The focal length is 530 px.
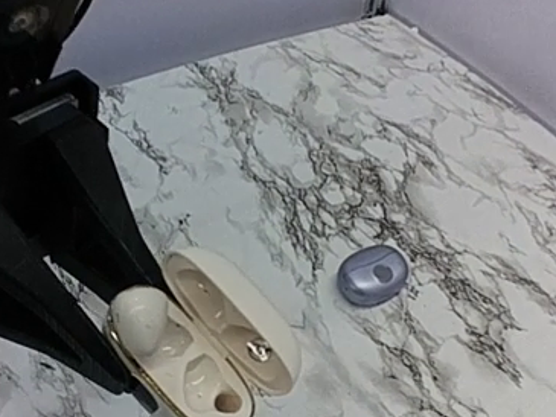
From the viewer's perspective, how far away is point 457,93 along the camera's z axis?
677mm

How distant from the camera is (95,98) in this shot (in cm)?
19.3

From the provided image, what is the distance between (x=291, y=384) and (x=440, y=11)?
767mm

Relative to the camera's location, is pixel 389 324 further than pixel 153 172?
No

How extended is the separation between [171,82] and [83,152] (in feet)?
1.650

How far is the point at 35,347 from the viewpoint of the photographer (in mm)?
165

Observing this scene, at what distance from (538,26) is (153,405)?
0.691 m

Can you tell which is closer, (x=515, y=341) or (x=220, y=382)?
(x=220, y=382)

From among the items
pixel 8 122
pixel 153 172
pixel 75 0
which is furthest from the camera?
pixel 153 172

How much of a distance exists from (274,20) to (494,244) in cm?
49.6

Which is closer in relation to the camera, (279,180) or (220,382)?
(220,382)

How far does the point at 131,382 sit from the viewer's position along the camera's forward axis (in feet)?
0.474

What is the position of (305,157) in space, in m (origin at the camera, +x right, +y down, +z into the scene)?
(0.030, -0.055, 0.563)

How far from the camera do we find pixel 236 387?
146mm

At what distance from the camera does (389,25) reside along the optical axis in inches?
31.35

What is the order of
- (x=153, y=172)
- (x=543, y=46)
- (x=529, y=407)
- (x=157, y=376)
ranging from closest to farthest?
(x=157, y=376) < (x=529, y=407) < (x=153, y=172) < (x=543, y=46)

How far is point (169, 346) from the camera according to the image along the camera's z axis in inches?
5.67

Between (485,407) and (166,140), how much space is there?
0.417 metres

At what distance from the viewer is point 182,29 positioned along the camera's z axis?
2.332 ft

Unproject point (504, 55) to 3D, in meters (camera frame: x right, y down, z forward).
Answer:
(0.333, -0.217, 0.695)

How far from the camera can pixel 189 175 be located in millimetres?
532

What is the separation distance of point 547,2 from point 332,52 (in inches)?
12.27

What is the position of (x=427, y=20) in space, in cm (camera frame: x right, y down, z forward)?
(24.9, -30.4, 80.1)
